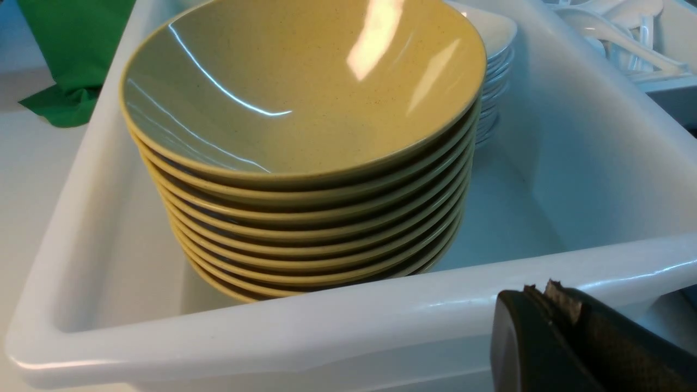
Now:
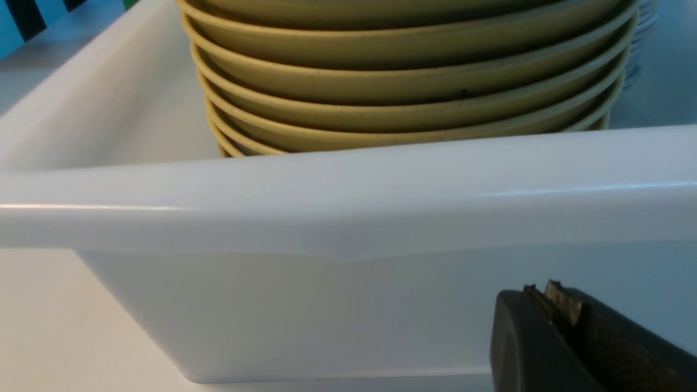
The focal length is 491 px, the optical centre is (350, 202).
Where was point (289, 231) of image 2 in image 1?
[262, 362]
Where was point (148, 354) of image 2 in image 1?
out of view
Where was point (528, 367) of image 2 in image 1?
on the gripper
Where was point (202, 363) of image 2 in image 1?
out of view
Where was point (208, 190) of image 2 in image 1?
[209, 339]
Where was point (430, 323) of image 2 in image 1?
[352, 366]
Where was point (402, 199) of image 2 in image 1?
[324, 336]
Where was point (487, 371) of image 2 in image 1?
[394, 383]
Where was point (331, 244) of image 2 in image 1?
[287, 365]
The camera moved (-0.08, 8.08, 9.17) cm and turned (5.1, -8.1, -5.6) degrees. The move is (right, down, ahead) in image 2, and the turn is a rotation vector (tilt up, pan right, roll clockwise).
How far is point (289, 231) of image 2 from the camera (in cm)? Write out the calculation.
Same point in image 1: (262, 362)
Lens distortion: small
Without the rotation = (262, 362) rotated by (-5.1, 8.1, 5.6) degrees = (313, 402)
Shift in y = 402 − 231 = 171 px
Pixels from centre = 402 − 202 = 200 px
Depth = (focal length × move down − pixels from centre × move ahead) ÷ shift = (491 × 8.08 − 200 × 9.17) ÷ 171 = (3967.28 − 1834) ÷ 171 = 2133.28 ÷ 171 = 12.5 cm
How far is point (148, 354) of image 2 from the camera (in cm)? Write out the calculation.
Same point in image 1: out of view, so can't triangulate
Estimated depth ≈ 27.2 cm
